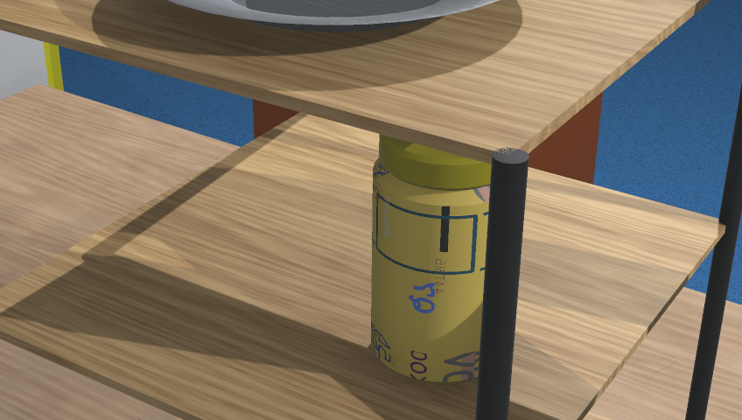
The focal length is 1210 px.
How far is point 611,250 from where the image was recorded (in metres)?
0.673

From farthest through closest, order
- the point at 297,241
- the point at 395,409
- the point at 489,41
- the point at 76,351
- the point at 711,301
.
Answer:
the point at 711,301 > the point at 297,241 > the point at 76,351 > the point at 395,409 > the point at 489,41

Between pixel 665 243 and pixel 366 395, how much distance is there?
218mm

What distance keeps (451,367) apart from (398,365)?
0.083 feet

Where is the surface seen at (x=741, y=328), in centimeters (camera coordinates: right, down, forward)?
(27.9, 8.9, 91.4)

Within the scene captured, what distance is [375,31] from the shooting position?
19.47 inches

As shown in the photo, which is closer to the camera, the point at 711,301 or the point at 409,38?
the point at 409,38

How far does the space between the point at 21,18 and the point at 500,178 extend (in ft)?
0.747

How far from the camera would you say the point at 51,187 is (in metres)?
1.104

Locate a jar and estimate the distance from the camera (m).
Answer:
[428, 261], 0.525 m

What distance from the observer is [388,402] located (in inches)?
21.68

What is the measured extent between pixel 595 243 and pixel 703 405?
0.509 ft

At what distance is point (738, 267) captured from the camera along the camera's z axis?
2.816m

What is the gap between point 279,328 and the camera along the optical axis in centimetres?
60.2

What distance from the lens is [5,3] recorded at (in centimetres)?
51.9

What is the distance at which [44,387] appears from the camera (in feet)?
2.763

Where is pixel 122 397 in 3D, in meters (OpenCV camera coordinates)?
(-0.170, 0.129, 0.833)

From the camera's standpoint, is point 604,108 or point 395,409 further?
point 604,108
